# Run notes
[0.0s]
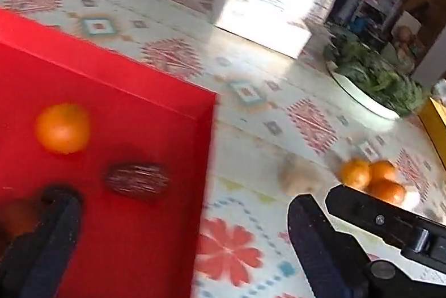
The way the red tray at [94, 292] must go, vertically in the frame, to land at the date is up.
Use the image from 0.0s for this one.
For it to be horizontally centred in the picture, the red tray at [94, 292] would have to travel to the right.
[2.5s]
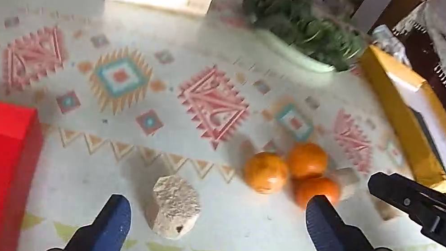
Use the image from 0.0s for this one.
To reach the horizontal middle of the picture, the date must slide right.
